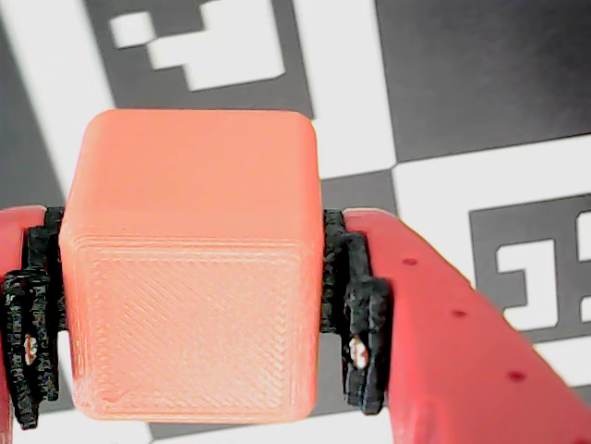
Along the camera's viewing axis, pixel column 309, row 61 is 9.8 cm out.
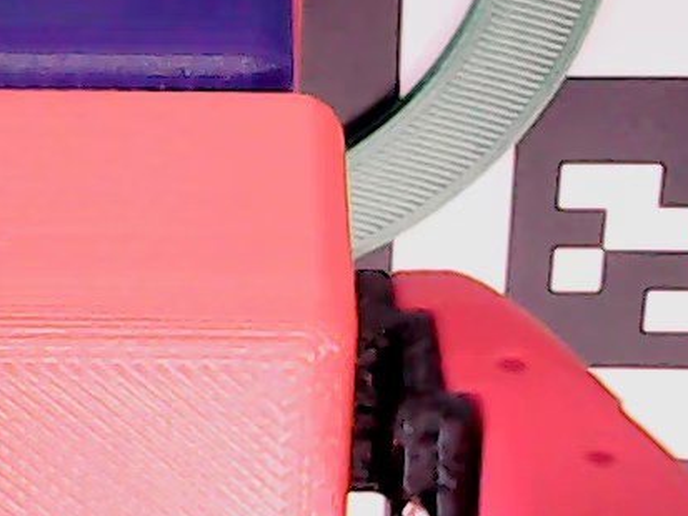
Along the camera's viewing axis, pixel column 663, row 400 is 11.1 cm out.
